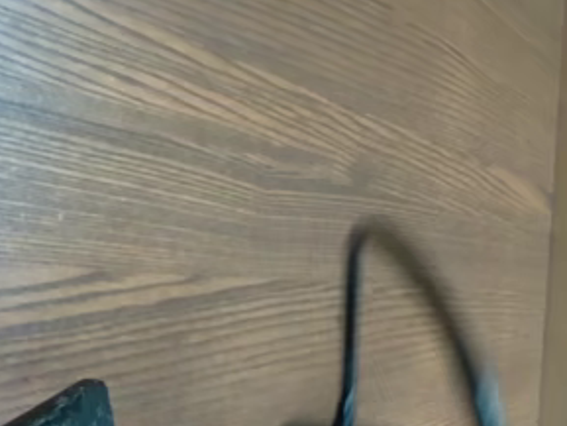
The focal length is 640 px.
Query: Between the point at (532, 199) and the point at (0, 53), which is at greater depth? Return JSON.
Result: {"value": "point at (532, 199)"}
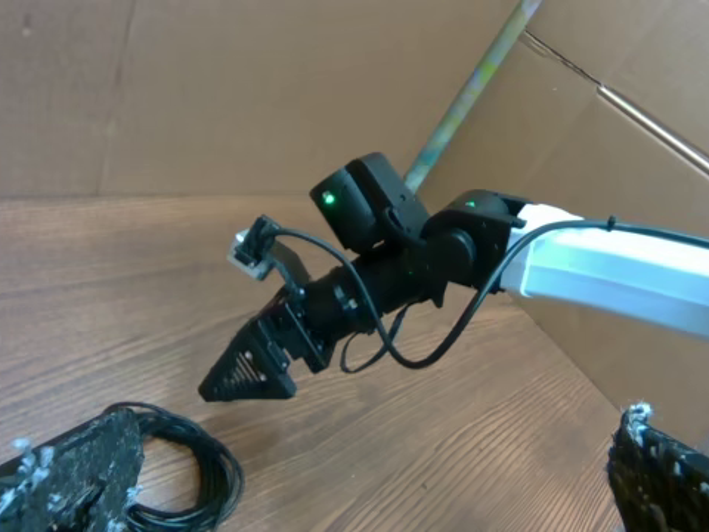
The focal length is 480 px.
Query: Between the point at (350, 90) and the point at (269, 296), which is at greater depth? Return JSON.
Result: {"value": "point at (350, 90)"}
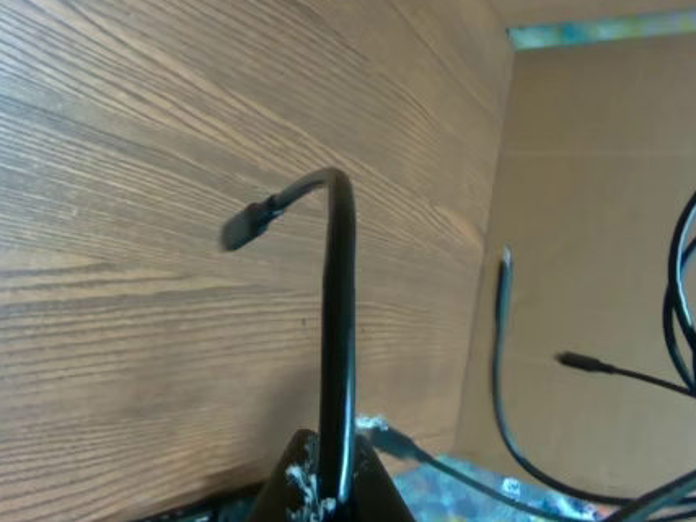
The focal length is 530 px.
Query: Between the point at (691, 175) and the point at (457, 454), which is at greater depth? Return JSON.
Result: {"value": "point at (457, 454)"}
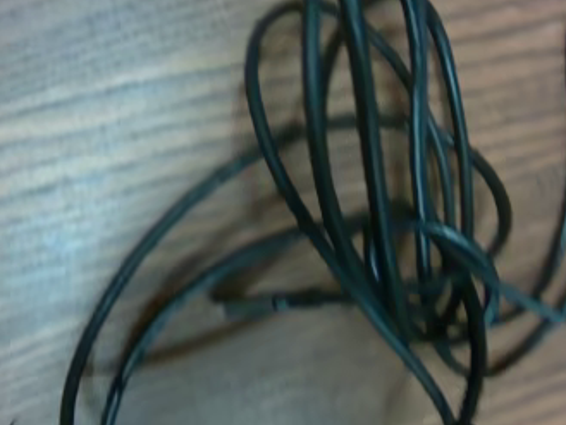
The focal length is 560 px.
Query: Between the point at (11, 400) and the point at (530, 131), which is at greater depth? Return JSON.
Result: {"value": "point at (530, 131)"}
